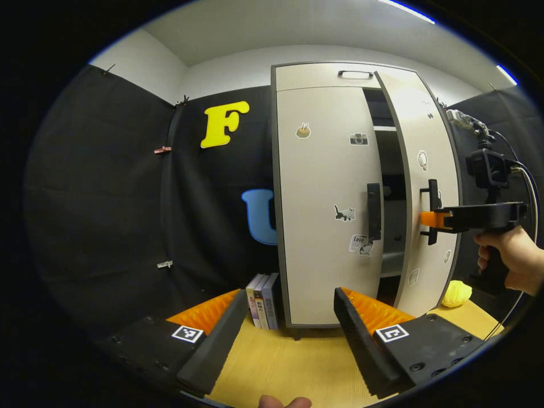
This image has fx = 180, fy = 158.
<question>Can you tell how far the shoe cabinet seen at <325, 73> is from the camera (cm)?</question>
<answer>40.1cm.</answer>
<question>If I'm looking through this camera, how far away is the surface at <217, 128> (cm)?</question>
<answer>90.3cm.</answer>
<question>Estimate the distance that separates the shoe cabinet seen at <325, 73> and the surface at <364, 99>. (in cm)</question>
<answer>15.7cm.</answer>
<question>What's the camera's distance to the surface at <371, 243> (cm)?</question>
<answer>39.4cm.</answer>
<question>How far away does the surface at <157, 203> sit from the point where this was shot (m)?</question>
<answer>0.851m.</answer>
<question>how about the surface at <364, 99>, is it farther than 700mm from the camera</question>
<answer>No.</answer>
